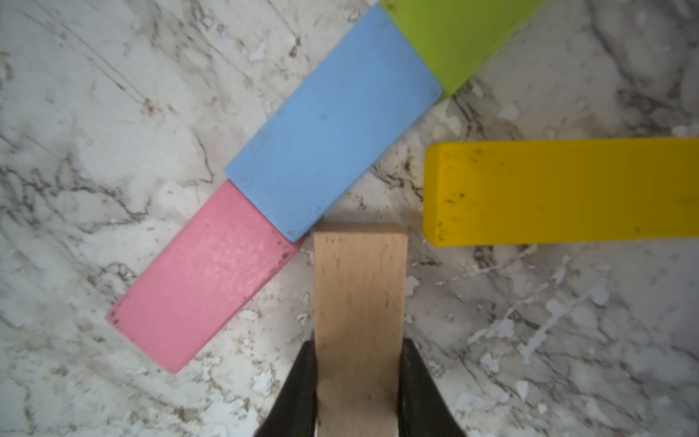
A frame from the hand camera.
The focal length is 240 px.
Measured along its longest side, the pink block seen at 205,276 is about 2.3 inches.
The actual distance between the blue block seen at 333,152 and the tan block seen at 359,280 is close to 1.4 inches.
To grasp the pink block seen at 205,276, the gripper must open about 1.1 inches.
